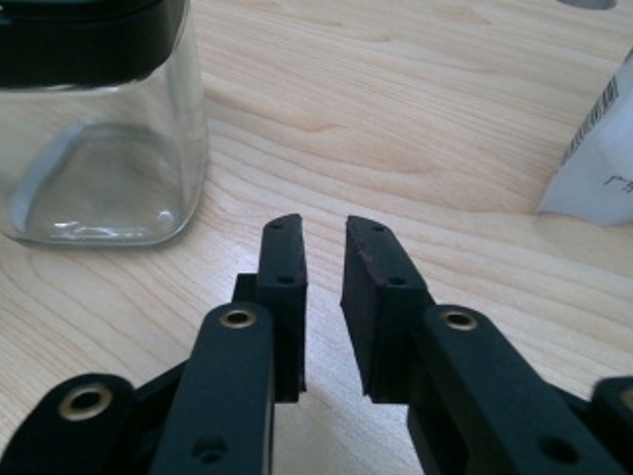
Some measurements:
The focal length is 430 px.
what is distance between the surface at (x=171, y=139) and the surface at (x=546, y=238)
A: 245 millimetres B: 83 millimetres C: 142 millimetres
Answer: C
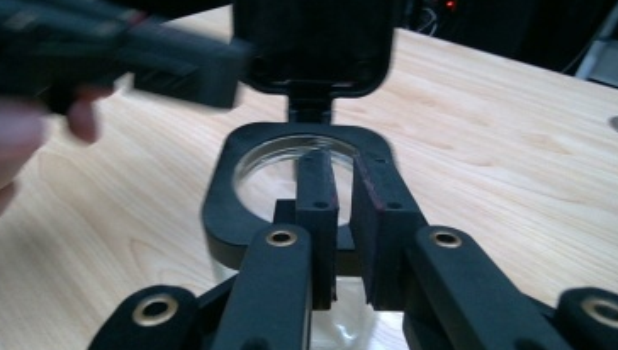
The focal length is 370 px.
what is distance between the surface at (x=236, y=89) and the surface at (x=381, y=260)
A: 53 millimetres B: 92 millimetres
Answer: B
